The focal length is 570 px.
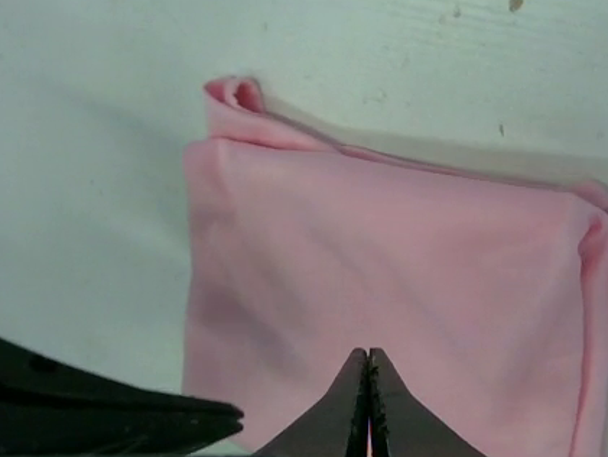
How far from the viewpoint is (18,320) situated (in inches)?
23.16

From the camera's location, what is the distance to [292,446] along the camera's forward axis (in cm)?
8.2

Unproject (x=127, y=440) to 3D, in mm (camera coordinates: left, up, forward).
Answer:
(69, -83, 225)

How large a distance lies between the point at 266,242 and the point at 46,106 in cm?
23.5

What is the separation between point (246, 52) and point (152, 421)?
0.184 meters

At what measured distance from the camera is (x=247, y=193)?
30.2 centimetres

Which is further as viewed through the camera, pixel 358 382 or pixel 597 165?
pixel 597 165

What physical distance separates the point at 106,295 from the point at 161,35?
0.217 meters

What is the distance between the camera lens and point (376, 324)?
0.272 m

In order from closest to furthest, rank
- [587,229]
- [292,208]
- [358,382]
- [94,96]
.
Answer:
1. [358,382]
2. [587,229]
3. [292,208]
4. [94,96]

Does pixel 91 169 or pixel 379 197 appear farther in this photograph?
pixel 91 169

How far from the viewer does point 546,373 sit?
8.65 inches

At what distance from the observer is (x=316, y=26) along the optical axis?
0.271 meters

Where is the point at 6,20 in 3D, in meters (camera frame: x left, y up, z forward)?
(0.208, 0.145, 0.440)

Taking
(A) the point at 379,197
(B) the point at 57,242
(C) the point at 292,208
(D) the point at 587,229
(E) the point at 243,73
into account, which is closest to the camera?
(D) the point at 587,229

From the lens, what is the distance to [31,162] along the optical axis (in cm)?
47.9

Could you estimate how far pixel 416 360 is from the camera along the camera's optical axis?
10.24 inches

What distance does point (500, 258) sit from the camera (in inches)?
8.67

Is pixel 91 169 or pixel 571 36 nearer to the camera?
pixel 571 36

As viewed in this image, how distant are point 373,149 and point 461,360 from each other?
0.105 m

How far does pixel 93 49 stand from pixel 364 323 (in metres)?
0.251

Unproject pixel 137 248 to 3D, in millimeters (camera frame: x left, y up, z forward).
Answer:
(116, -15, 418)

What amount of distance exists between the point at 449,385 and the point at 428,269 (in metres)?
0.056
